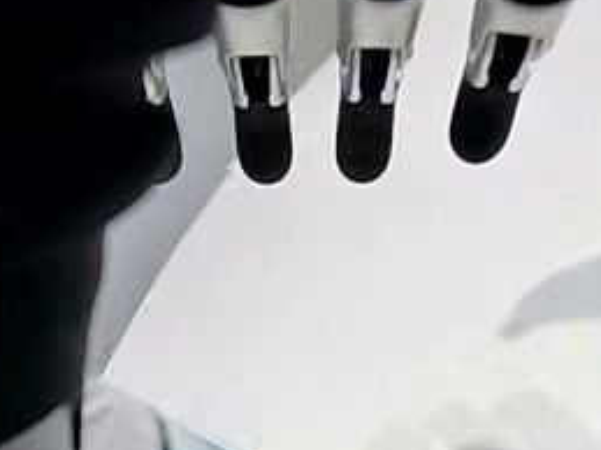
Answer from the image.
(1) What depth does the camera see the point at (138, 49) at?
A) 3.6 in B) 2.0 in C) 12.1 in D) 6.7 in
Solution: B) 2.0 in
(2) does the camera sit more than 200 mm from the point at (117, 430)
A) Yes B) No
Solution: B) No
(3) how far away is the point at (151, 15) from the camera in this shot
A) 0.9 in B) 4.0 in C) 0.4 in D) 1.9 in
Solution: D) 1.9 in
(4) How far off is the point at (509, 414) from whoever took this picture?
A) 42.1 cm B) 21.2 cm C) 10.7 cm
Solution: B) 21.2 cm
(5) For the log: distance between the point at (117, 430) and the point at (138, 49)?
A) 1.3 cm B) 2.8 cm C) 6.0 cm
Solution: C) 6.0 cm
